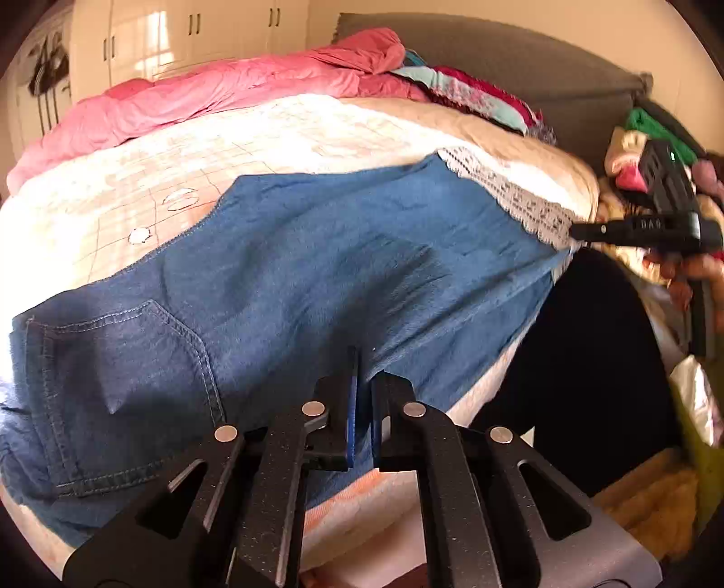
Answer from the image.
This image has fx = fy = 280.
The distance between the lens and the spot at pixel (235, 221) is 190 mm.
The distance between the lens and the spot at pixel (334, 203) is 208 mm.
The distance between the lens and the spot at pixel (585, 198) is 459 mm.
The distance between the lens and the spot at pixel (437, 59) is 1160 mm.
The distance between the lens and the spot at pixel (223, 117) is 524 mm.
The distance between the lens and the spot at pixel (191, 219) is 222 mm.
